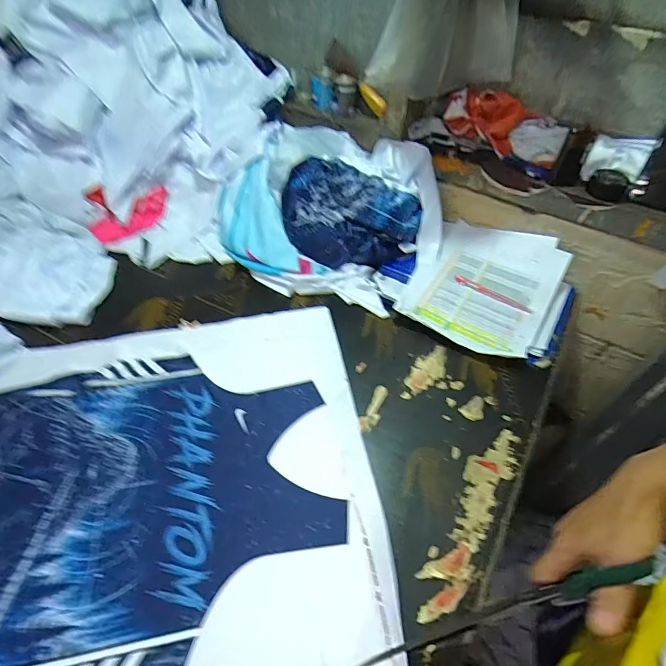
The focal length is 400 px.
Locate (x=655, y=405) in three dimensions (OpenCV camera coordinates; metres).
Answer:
(0.560, 0.125, 0.700)

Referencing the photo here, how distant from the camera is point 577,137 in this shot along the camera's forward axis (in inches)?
24.42

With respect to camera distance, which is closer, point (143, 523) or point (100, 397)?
point (143, 523)

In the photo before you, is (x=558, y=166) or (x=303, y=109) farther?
(x=303, y=109)

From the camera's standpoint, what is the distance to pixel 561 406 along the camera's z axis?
91.2cm

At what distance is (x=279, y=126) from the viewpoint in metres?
0.783

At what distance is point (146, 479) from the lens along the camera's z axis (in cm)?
49.0

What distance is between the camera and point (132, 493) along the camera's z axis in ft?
1.569

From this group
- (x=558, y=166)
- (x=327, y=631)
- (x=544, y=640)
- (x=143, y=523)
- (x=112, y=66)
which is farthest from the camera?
(x=112, y=66)

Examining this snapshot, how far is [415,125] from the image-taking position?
0.735 meters

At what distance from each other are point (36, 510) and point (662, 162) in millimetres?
974

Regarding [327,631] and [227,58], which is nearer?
[327,631]

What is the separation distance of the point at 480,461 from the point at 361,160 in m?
0.554

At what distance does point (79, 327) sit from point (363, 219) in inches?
19.90

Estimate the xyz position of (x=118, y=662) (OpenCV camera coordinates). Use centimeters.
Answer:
(-19.9, 30.6, 37.3)

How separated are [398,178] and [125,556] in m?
0.679

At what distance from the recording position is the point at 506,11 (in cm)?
55.1

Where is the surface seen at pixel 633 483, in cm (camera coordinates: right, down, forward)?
(26.7, 13.4, 35.8)

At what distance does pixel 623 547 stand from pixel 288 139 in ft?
2.421

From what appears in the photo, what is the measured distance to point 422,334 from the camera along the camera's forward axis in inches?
26.24

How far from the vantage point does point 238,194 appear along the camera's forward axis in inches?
31.72

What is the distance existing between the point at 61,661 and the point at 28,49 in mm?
891

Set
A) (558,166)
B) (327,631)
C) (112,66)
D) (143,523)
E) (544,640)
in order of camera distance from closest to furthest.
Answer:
(327,631)
(143,523)
(544,640)
(558,166)
(112,66)
